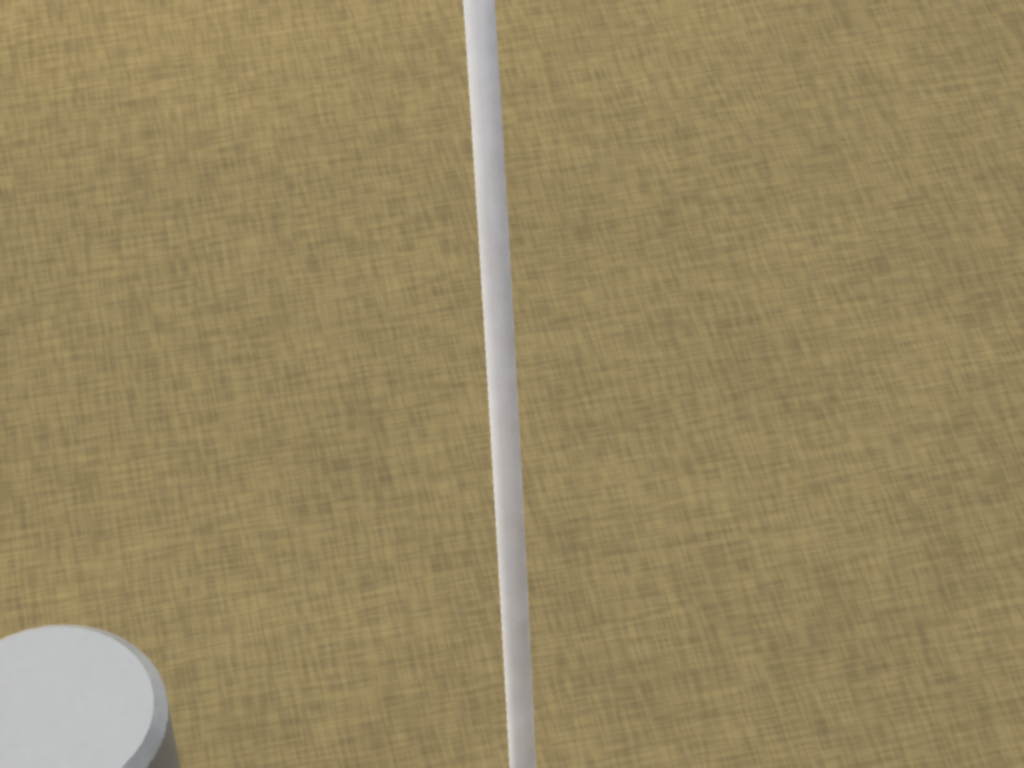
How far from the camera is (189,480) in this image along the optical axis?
1.139 m

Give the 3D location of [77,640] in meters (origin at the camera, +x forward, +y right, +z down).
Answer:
(0.951, -0.139, 0.082)

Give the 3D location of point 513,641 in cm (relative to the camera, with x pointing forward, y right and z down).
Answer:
(78.0, 0.0, 6.8)

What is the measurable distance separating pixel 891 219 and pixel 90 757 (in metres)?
0.454

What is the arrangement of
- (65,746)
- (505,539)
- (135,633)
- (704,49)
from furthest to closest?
(704,49) > (135,633) > (65,746) > (505,539)

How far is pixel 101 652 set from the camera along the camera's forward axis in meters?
0.948

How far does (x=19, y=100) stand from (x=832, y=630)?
0.441 m

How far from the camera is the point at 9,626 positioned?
1094mm

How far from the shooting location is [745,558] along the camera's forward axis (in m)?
1.106

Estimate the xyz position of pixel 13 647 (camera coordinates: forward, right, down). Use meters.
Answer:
(0.950, -0.159, 0.084)

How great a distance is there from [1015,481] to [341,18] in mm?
381

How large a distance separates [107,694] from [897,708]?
11.49 inches

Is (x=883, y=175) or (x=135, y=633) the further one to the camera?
(x=883, y=175)

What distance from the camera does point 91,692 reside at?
3.076ft

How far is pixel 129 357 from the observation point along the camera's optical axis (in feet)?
3.878

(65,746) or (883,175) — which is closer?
(65,746)

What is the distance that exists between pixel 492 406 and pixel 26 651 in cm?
27.5

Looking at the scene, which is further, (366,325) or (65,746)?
(366,325)

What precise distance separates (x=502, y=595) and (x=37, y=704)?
224 mm

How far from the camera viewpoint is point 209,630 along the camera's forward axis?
109.0 cm

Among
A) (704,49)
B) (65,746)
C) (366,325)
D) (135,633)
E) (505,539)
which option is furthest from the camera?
(704,49)

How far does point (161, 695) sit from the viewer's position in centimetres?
93.9

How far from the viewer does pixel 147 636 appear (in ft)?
3.574
